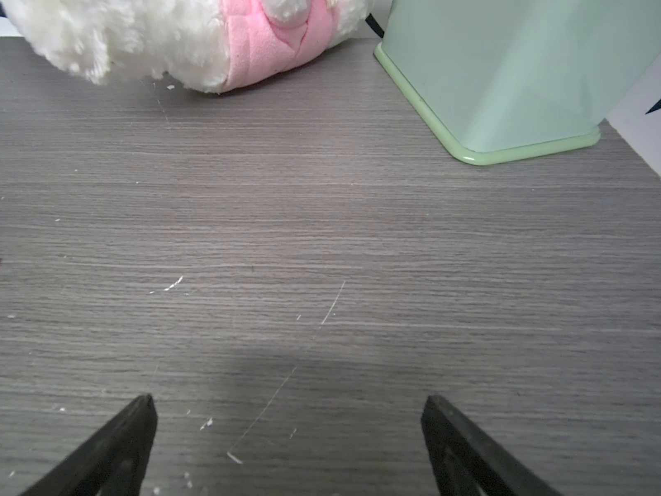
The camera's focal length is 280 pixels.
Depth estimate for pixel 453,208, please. 0.202 metres
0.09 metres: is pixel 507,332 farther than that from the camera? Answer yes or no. Yes
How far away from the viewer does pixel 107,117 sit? 0.228 metres
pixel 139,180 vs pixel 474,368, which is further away Pixel 139,180
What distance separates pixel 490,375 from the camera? 0.145 metres
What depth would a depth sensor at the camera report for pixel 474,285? 0.171 metres
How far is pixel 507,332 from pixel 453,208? 0.080 metres
